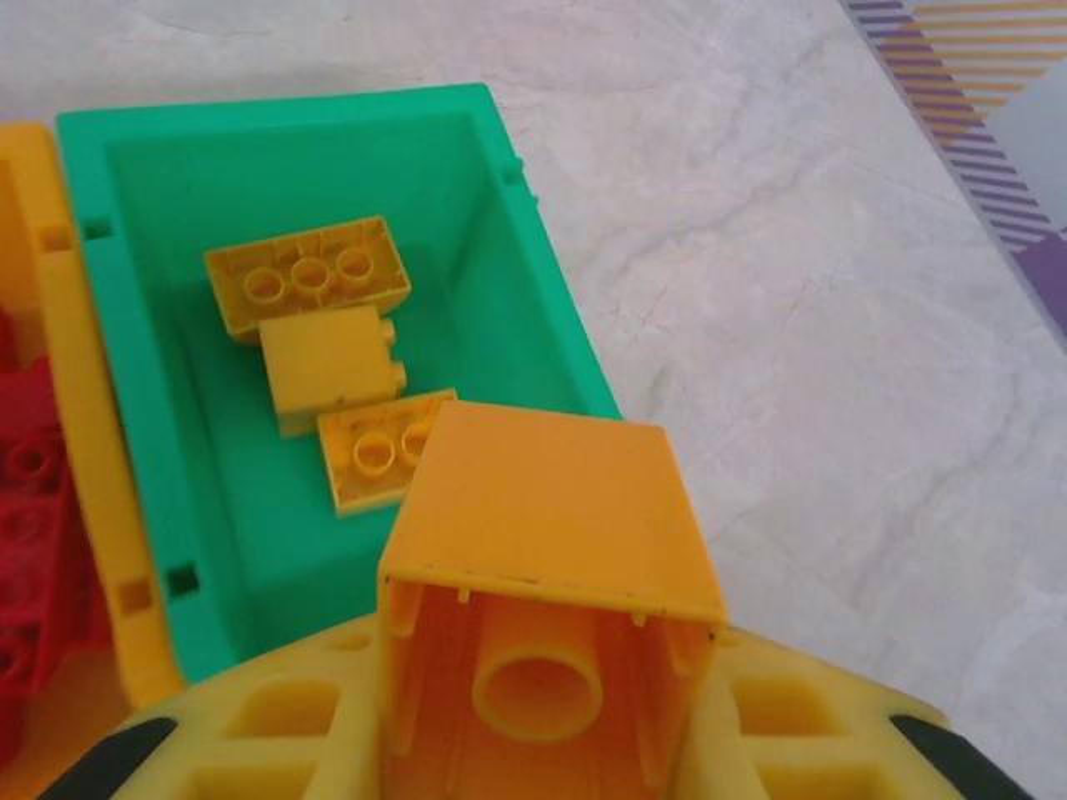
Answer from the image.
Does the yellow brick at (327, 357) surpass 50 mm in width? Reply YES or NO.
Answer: NO
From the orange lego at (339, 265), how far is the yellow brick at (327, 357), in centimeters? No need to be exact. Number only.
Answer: 4
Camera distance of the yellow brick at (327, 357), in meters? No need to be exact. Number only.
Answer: 0.21
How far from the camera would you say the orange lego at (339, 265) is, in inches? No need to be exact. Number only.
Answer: 9
